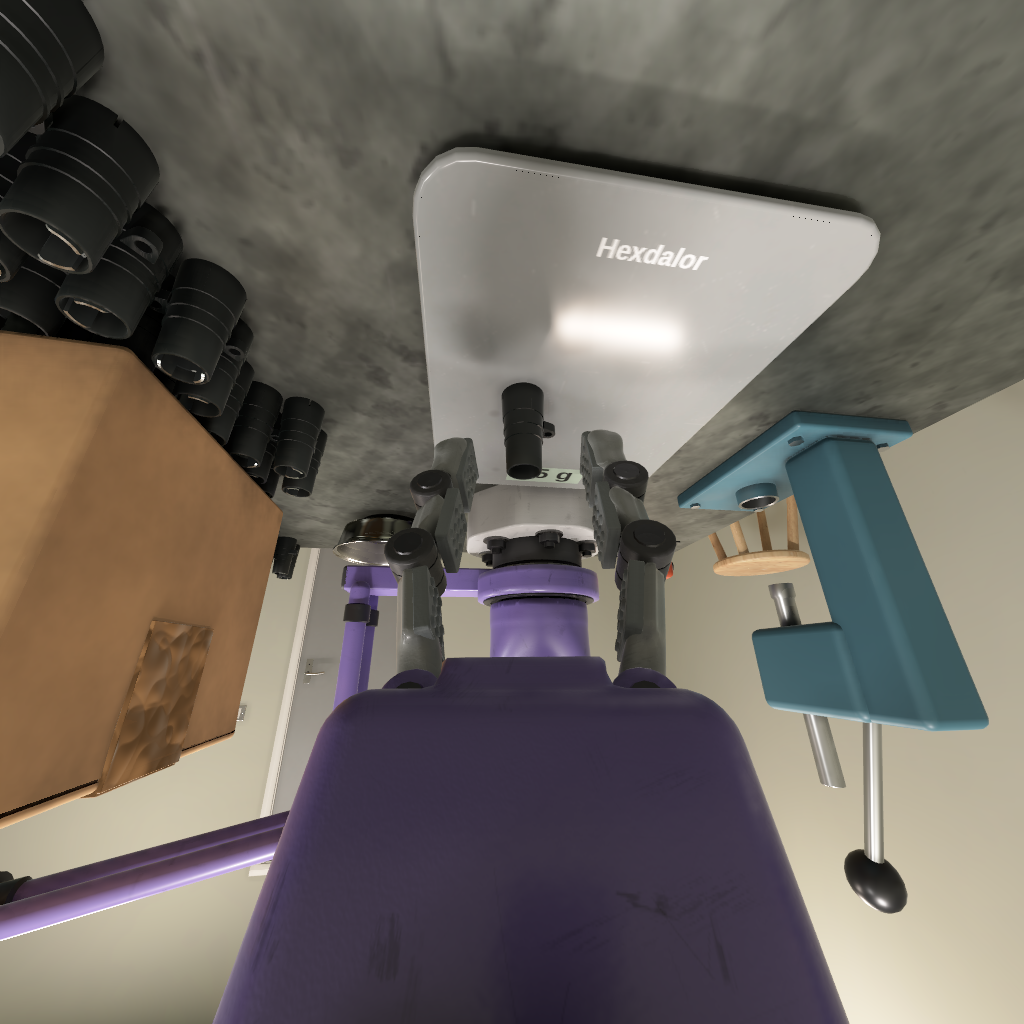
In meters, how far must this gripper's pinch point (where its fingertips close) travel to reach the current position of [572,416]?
0.11

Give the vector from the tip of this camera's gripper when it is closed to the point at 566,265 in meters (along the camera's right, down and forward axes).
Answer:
(0.015, -0.079, 0.011)

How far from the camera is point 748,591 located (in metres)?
2.02

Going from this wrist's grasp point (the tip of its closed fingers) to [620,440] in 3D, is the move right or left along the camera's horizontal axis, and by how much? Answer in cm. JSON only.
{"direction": "right", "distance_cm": 3.0}

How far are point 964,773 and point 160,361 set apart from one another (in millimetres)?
1980

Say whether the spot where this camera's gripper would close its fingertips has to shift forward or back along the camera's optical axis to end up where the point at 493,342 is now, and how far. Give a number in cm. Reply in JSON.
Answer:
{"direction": "forward", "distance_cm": 4.5}

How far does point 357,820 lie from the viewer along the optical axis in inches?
1.82

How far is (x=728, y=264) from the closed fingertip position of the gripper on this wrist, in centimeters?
11.0

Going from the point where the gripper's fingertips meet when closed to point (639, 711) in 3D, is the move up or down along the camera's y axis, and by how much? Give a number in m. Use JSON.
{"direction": "down", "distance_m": 0.040}

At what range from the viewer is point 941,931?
1175mm

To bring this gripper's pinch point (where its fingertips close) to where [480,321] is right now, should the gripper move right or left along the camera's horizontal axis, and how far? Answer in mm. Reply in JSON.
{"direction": "left", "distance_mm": 19}

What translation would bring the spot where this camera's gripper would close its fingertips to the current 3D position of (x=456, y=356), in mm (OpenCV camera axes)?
(-32, -62, 53)

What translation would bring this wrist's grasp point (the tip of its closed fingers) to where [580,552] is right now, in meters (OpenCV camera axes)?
(0.062, 0.052, 0.246)

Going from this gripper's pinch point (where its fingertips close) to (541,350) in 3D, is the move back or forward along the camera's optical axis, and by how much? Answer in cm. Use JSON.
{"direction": "forward", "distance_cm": 5.0}

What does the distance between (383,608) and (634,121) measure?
2.88m

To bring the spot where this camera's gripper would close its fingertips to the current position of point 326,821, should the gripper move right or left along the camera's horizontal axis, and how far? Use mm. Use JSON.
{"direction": "left", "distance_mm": 28}

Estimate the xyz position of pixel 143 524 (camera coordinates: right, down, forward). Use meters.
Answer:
(-0.145, 0.005, 0.149)

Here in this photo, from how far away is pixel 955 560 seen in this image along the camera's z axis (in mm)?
1181

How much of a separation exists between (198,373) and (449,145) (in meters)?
0.13

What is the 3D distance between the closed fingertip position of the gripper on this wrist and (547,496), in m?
0.21
